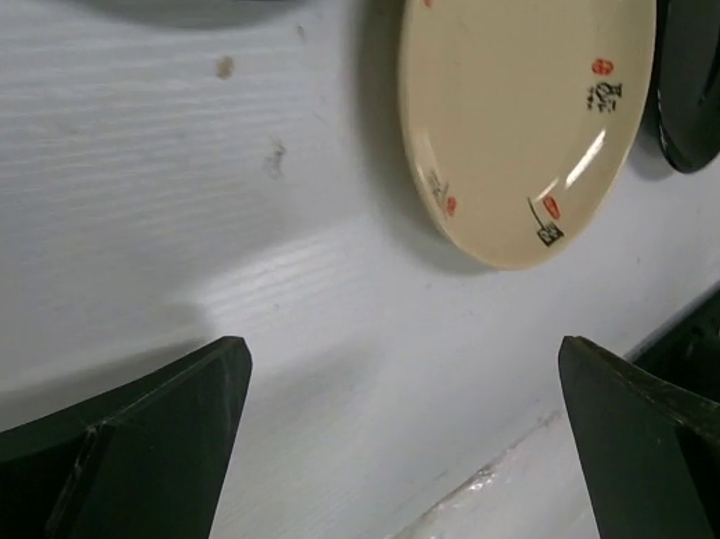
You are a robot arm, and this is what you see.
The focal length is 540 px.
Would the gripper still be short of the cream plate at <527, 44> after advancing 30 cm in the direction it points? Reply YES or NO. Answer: NO
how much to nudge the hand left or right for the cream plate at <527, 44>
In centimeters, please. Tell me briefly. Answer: Best guess: 4.7 cm right.
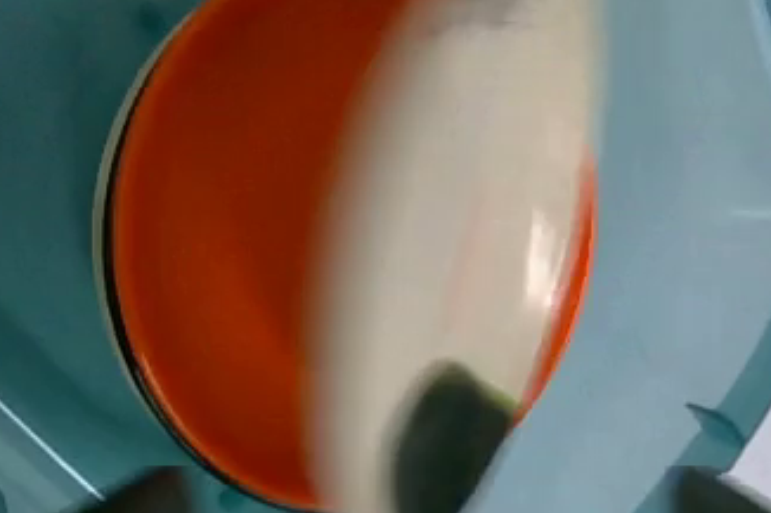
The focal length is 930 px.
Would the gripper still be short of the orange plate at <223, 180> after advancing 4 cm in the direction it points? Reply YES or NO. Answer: YES
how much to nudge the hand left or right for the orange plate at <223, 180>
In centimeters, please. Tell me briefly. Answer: Best guess: 4.7 cm left.
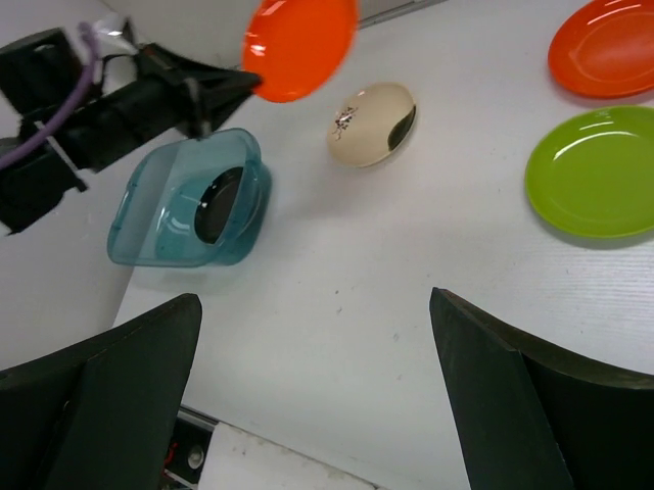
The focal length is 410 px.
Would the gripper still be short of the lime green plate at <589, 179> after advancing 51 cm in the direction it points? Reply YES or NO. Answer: NO
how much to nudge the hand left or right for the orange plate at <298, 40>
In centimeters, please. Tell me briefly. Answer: Best guess: 2.6 cm left.
